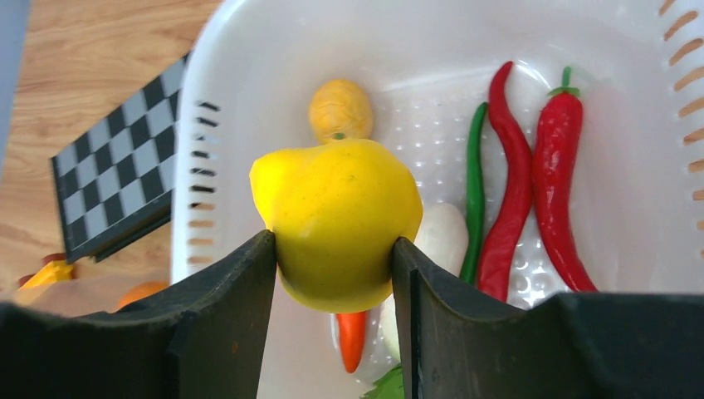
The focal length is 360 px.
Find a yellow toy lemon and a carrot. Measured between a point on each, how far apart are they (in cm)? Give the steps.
Yellow toy lemon: pixel (335, 194), depth ≈ 12.0 cm
Carrot: pixel (355, 322), depth ≈ 30.3 cm
Difference in the image plane ≈ 10.7 cm
Depth difference = 30.3 - 12.0 = 18.3 cm
Distance = √(difference in the image plane² + depth difference²) = √(10.7² + 18.3²) = 21.2 cm
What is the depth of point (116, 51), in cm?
52.2
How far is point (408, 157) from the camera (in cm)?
32.8
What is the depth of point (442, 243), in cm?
26.4
